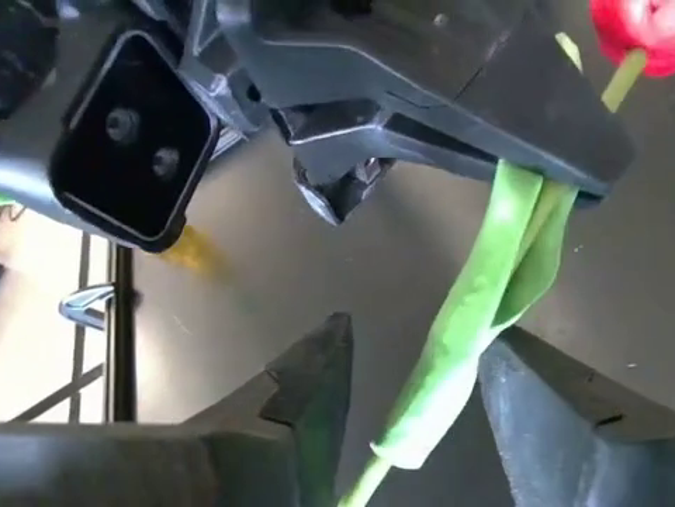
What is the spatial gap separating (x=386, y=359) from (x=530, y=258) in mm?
341

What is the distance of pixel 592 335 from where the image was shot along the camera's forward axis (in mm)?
333

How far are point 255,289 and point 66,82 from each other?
452 millimetres

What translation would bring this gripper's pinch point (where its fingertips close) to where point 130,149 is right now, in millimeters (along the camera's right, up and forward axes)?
(-73, 47, 15)

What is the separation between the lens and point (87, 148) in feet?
0.368

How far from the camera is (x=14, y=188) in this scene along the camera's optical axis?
113 millimetres

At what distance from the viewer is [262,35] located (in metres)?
0.092

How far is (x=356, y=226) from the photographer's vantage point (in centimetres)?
51.0

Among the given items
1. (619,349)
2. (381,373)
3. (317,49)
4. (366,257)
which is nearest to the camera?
(317,49)

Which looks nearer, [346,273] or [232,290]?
[346,273]

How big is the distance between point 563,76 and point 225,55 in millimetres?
83

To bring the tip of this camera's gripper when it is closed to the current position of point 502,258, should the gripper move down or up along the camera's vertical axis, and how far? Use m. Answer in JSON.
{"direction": "up", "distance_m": 0.019}

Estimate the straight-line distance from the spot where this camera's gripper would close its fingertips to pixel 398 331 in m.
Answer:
0.322

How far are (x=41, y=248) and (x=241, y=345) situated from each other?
299.2cm

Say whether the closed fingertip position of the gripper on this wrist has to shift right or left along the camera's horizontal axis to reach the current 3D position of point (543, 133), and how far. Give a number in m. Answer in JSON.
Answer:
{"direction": "right", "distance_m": 0.022}

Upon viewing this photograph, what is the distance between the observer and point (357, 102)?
116mm

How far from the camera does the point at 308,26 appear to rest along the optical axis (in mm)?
92

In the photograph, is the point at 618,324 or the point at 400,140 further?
the point at 618,324

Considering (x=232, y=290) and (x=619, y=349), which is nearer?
(x=619, y=349)

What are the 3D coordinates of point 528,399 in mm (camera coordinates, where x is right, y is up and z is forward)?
(33, -25, 75)

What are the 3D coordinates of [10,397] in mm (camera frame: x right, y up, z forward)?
(-1610, -715, 2382)

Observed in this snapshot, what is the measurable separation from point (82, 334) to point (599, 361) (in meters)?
2.460

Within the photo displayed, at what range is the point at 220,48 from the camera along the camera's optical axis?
120mm

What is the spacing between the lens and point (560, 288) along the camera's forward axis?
36.2cm

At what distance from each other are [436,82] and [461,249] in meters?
0.352

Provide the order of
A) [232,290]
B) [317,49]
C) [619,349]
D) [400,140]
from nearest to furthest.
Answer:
[317,49] < [400,140] < [619,349] < [232,290]

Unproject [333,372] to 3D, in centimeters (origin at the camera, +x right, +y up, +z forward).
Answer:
(0.0, -2.0, 7.6)
